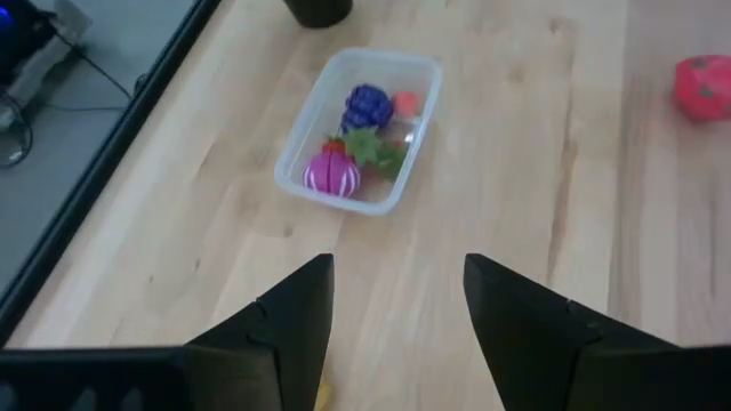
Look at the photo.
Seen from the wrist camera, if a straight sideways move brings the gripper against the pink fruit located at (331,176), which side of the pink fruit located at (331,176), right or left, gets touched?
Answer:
right
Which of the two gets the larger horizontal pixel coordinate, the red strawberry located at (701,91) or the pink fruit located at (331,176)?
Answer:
the red strawberry
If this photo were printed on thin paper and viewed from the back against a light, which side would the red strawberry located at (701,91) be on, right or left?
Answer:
left
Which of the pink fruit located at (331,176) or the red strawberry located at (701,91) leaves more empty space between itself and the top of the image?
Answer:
the pink fruit
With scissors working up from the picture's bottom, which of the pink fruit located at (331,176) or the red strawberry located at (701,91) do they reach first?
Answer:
the pink fruit
